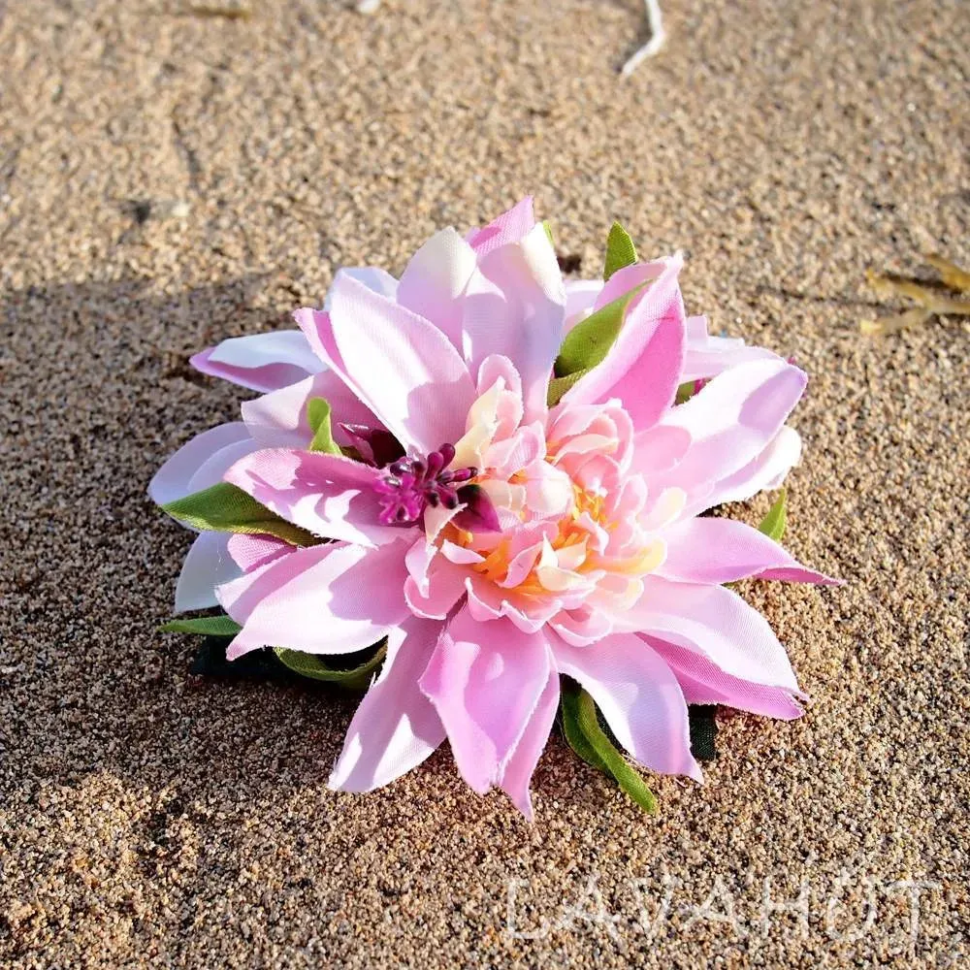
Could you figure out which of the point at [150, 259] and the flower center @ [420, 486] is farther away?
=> The point at [150, 259].
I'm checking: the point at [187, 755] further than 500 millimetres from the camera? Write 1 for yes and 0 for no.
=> 0
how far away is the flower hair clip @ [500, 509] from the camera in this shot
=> 350 millimetres.
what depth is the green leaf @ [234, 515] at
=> 361 millimetres.
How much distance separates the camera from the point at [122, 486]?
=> 444 millimetres.
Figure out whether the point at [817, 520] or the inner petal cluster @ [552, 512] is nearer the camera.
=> The inner petal cluster @ [552, 512].
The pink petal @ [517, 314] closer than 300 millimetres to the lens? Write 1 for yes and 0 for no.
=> 0
